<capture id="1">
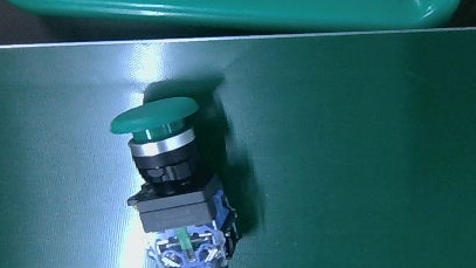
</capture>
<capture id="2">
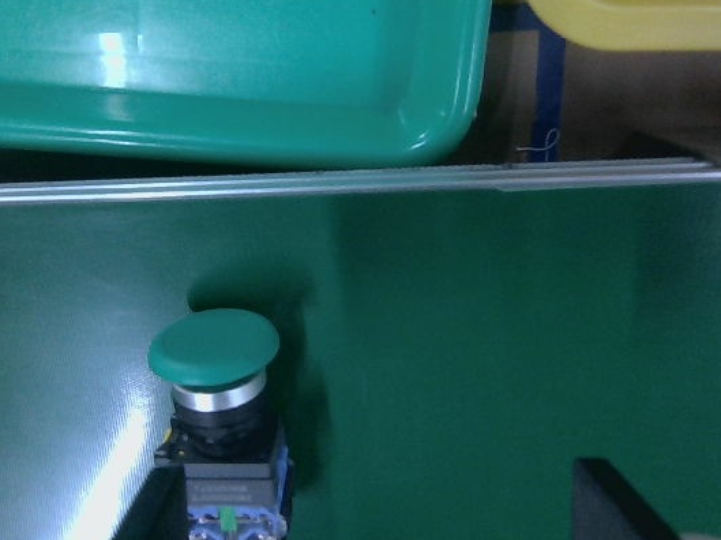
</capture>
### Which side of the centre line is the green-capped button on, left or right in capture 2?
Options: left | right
left

